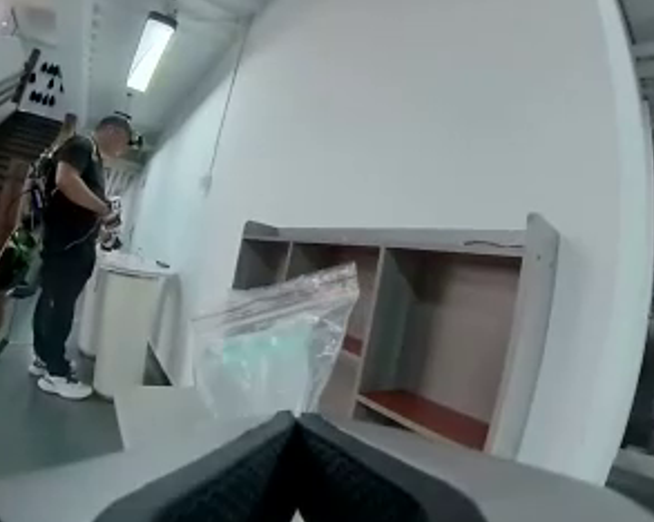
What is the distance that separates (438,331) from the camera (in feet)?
2.092

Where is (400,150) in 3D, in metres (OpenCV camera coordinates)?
(0.187, -0.276, 0.817)

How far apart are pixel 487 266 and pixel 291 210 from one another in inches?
29.33

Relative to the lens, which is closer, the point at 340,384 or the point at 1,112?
the point at 340,384

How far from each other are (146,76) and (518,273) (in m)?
3.168

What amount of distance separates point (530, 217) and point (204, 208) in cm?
187.7

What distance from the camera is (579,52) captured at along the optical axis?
492mm

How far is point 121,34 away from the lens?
8.005 feet

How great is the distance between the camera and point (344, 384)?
2.610 feet

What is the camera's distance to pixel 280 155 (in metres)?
1.321

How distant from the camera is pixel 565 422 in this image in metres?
0.439

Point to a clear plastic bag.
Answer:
[277,329]

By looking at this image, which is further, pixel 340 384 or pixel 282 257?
pixel 282 257

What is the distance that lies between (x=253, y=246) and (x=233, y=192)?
0.645m

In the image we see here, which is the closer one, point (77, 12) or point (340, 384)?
point (340, 384)

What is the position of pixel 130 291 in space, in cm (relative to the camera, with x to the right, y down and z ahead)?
(-106.8, 17.0, 166.1)

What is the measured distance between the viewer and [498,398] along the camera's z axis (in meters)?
0.407

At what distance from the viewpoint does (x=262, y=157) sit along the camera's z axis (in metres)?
1.454
